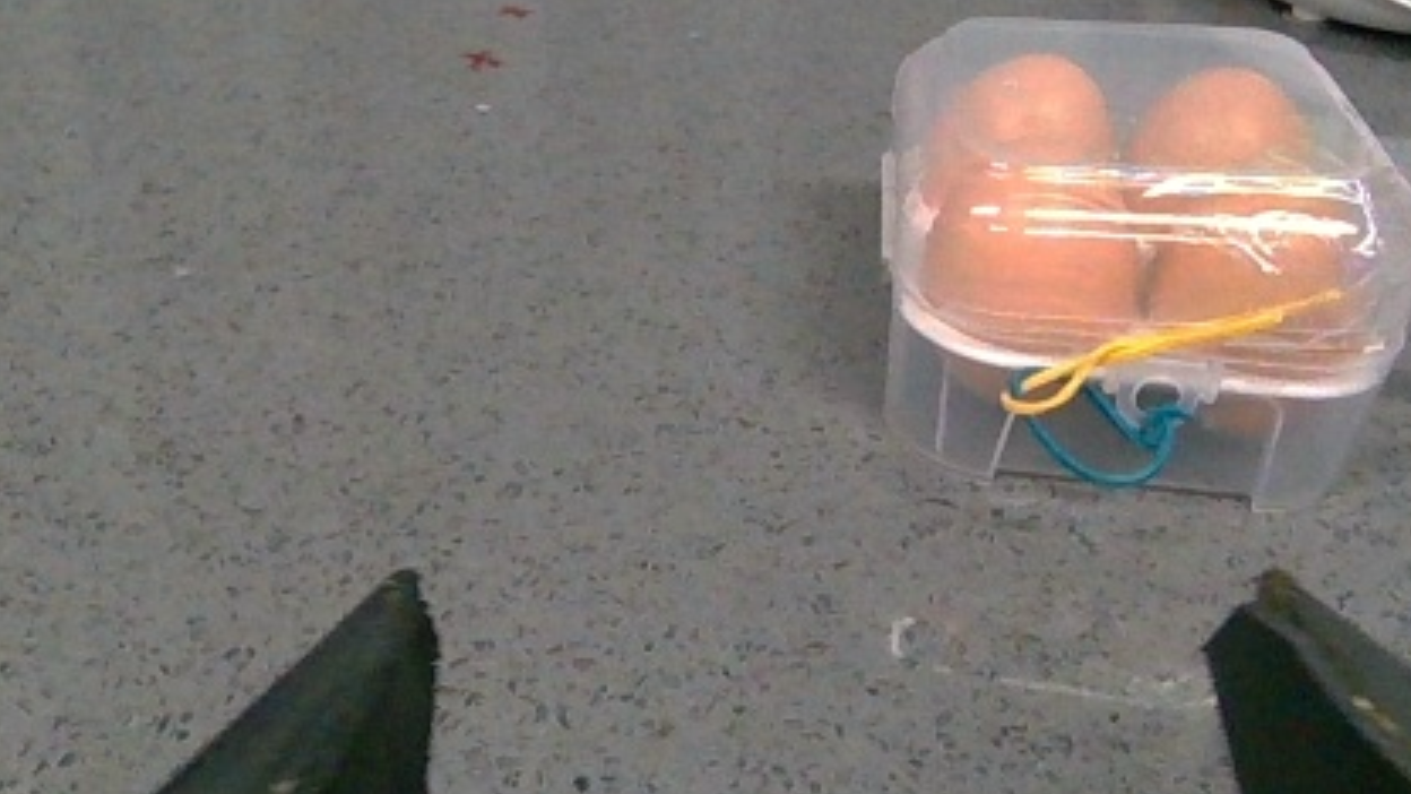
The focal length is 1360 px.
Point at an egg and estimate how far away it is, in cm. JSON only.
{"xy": [1029, 266], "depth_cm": 24.9}
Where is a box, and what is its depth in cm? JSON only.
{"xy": [1158, 246], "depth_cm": 24.9}
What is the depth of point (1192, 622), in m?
0.24
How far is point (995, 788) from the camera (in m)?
0.20
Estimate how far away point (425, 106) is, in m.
0.41
